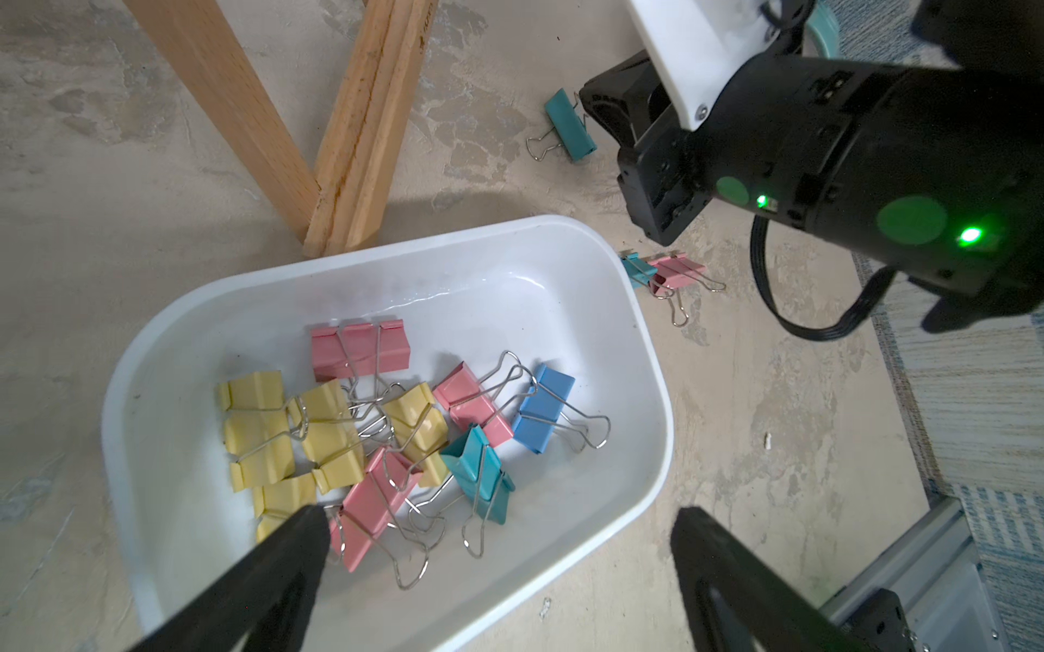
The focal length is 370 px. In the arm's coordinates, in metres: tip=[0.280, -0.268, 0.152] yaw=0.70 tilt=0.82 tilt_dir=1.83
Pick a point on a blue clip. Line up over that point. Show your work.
Blue clip: at (538, 415)
Where the gripper would land: (417, 469)
Error right in the picture ≈ 0.077 m
Error up in the picture ≈ 0.026 m
Picture right, in the arm's axes = (cos(yaw), sin(yaw)) = (cos(0.70), sin(0.70)) = (0.765, 0.644)
Picture up, in the arm's axes = (-sin(yaw), cos(yaw)) = (-0.644, 0.765)
Move = error right * picture right + error up * picture up = 0.077 * (0.765, 0.644) + 0.026 * (-0.644, 0.765) = (0.042, 0.069) m
New position = tip + move = (0.280, -0.268) + (0.042, 0.069) = (0.322, -0.199) m
Distance to move = sqrt(0.042^2 + 0.069^2) = 0.081 m
Lined up to begin with (within 0.02 m)? 0.081 >= 0.02, so no
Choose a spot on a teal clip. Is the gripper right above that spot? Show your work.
Teal clip: at (571, 127)
Where the gripper would land: (417, 469)
Error right in the picture ≈ 0.109 m
Error up in the picture ≈ 0.236 m
Picture right, in the arm's axes = (cos(yaw), sin(yaw)) = (cos(0.70), sin(0.70)) = (0.765, 0.644)
Picture up, in the arm's axes = (-sin(yaw), cos(yaw)) = (-0.644, 0.765)
Move = error right * picture right + error up * picture up = 0.109 * (0.765, 0.644) + 0.236 * (-0.644, 0.765) = (-0.069, 0.251) m
New position = tip + move = (0.280, -0.268) + (-0.069, 0.251) = (0.211, -0.017) m
Distance to move = sqrt((-0.069)^2 + 0.251^2) = 0.260 m
Lined up (within 0.02 m)? 0.260 >= 0.02, so no
